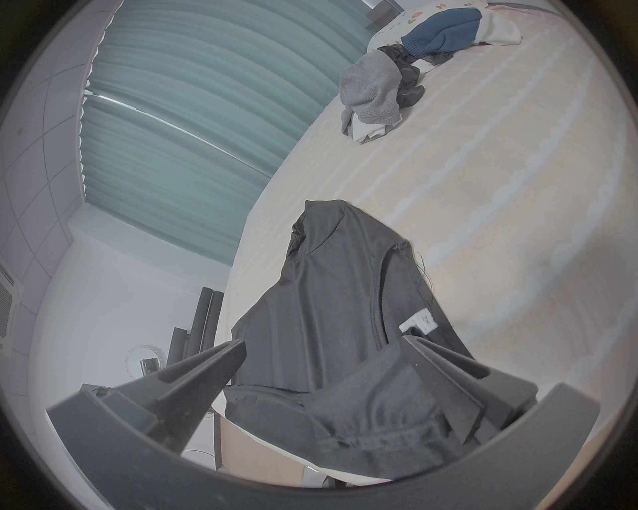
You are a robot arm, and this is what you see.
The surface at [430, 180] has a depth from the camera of 181 millimetres.
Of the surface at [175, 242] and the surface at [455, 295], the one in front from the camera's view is the surface at [455, 295].
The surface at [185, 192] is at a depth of 1464 millimetres.
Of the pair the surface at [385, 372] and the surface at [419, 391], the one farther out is the surface at [385, 372].
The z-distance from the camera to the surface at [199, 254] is 2216 millimetres.
